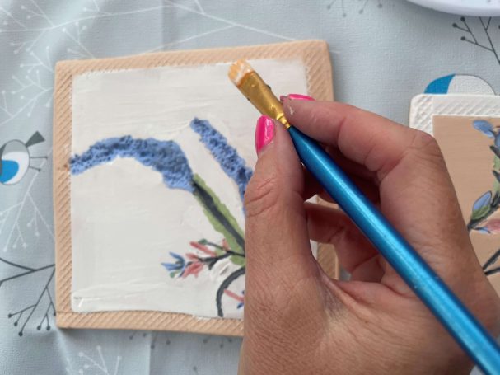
the handmade coaster at <162, 185> breadth: 11.7cm
the handmade coaster at <162, 185> distance from lens: 27.5cm
